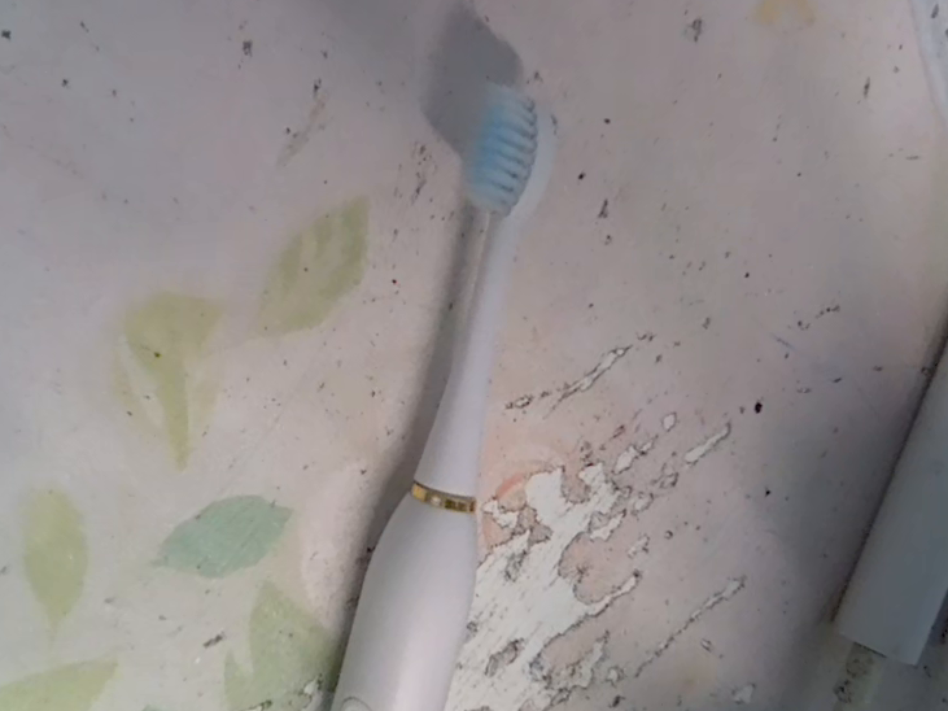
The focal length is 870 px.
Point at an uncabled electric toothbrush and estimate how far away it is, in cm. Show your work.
Pixel: (419, 580)
Edge pixels: (360, 594), (465, 621)
Span in pixels = √((465 - 360)² + (621 - 594)²) = 108 px
Physical span ≈ 2.3 cm
Depth = focal length × physical span / span in pixels = 870 × 2.3 / 108 = 18.5 cm
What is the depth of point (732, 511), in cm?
24.3
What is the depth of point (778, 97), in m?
0.214
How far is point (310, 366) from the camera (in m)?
0.176
